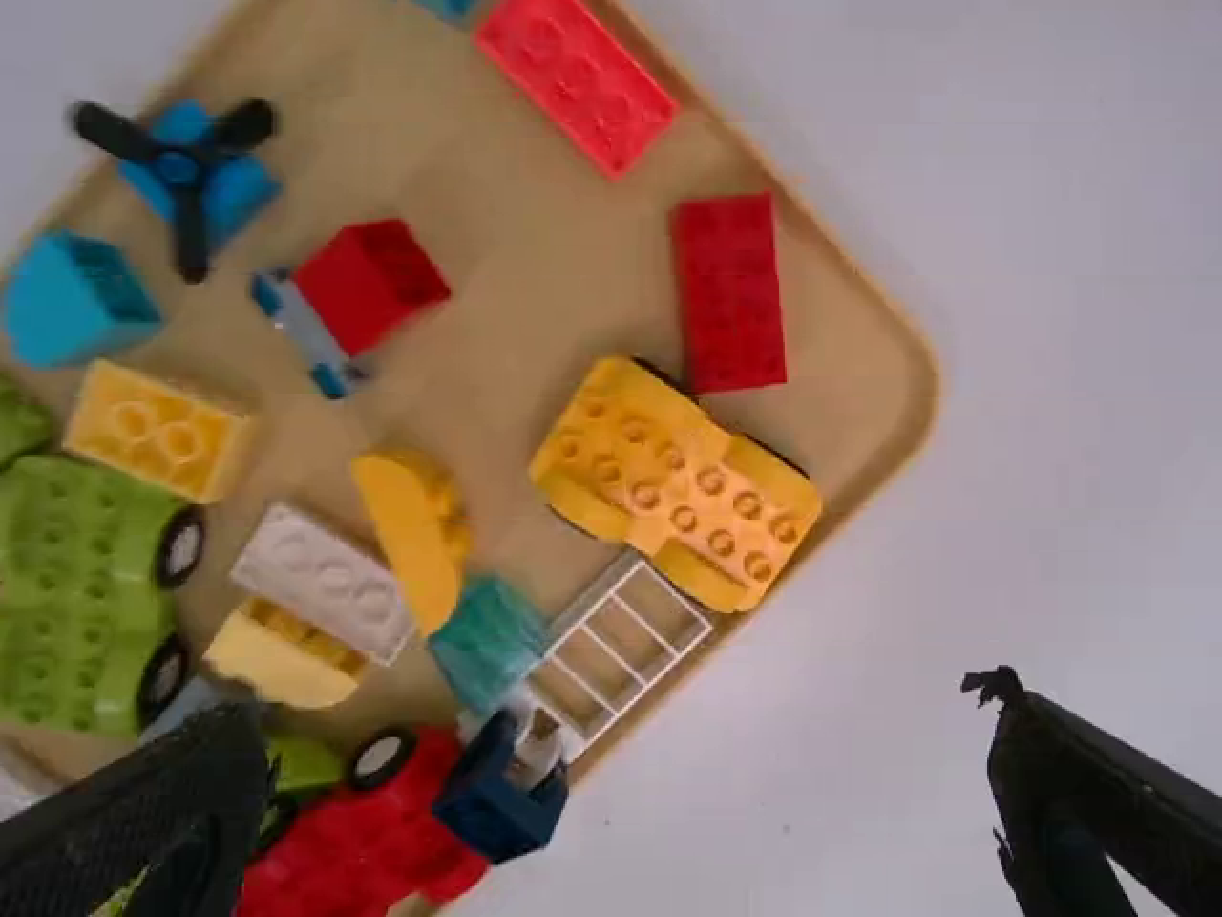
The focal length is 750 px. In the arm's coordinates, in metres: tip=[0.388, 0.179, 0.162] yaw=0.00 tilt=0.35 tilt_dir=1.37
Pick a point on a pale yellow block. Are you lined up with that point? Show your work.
Pale yellow block: pixel (289, 652)
Spot straight below the gripper: (596, 516)
Offset right in the image: about -0.103 m
Offset up in the image: about -0.044 m
Image right, in the arm's axes = (cos(yaw), sin(yaw)) = (cos(0.00), sin(0.00)) = (1.000, 0.000)
Image up, in the arm's axes = (-sin(yaw), cos(yaw)) = (0.000, 1.000)
Move = offset right * image right + offset up * image up = -0.103 * (1.000, 0.000) + (-0.044) * (0.000, 1.000) = (-0.103, -0.044) m
Target = tip + move = (0.388, 0.179) + (-0.103, -0.044) = (0.285, 0.135) m
Length of the move = sqrt((-0.103)^2 + (-0.044)^2) = 0.112 m
Lined up (within 0.02 m)? 0.112 >= 0.02, so no
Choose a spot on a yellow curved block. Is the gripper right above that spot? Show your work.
Yellow curved block: pixel (413, 535)
Spot straight below the gripper: (596, 516)
Offset right in the image: about -0.060 m
Offset up in the image: about -0.005 m
Image right, in the arm's axes = (cos(yaw), sin(yaw)) = (cos(0.00), sin(0.00)) = (1.000, 0.000)
Image up, in the arm's axes = (-sin(yaw), cos(yaw)) = (0.000, 1.000)
Move = offset right * image right + offset up * image up = -0.060 * (1.000, 0.000) + (-0.005) * (0.000, 1.000) = (-0.060, -0.005) m
Target = tip + move = (0.388, 0.179) + (-0.060, -0.005) = (0.328, 0.174) m
Length of the move = sqrt((-0.060)^2 + (-0.005)^2) = 0.060 m
Lined up (within 0.02 m)? 0.060 >= 0.02, so no
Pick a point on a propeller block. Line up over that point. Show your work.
Propeller block: pixel (199, 170)
Spot straight below the gripper: (596, 516)
Offset right in the image: about -0.121 m
Offset up in the image: about 0.111 m
Image right, in the arm's axes = (cos(yaw), sin(yaw)) = (cos(0.00), sin(0.00)) = (1.000, 0.000)
Image up, in the arm's axes = (-sin(yaw), cos(yaw)) = (0.000, 1.000)
Move = offset right * image right + offset up * image up = -0.121 * (1.000, 0.000) + 0.111 * (0.000, 1.000) = (-0.121, 0.111) m
Target = tip + move = (0.388, 0.179) + (-0.121, 0.111) = (0.267, 0.290) m
Length of the move = sqrt((-0.121)^2 + 0.111^2) = 0.164 m
Already lined up (within 0.02 m)? 0.164 >= 0.02, so no
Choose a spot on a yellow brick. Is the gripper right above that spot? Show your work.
Yellow brick: pixel (159, 430)
Spot straight below the gripper: (596, 516)
Offset right in the image: about -0.142 m
Offset up in the image: about 0.030 m
Image right, in the arm's axes = (cos(yaw), sin(yaw)) = (cos(0.00), sin(0.00)) = (1.000, 0.000)
Image up, in the arm's axes = (-sin(yaw), cos(yaw)) = (0.000, 1.000)
Move = offset right * image right + offset up * image up = -0.142 * (1.000, 0.000) + 0.030 * (0.000, 1.000) = (-0.142, 0.030) m
Target = tip + move = (0.388, 0.179) + (-0.142, 0.030) = (0.246, 0.209) m
Length of the move = sqrt((-0.142)^2 + 0.030^2) = 0.145 m
Lined up (within 0.02 m)? 0.145 >= 0.02, so no
